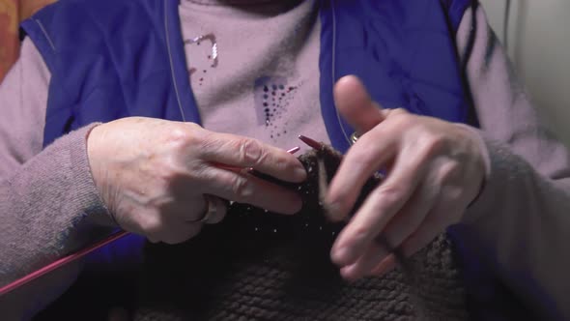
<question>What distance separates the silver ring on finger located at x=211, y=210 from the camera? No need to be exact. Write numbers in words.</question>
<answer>fifty-nine centimetres</answer>
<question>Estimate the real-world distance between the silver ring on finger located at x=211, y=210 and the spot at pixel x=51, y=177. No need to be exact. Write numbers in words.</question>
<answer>fourteen centimetres</answer>
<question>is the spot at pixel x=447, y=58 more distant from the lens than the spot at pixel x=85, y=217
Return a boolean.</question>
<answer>true</answer>
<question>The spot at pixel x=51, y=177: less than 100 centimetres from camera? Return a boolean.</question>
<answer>true</answer>
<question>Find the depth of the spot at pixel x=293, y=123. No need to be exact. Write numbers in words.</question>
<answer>seventy-eight centimetres</answer>
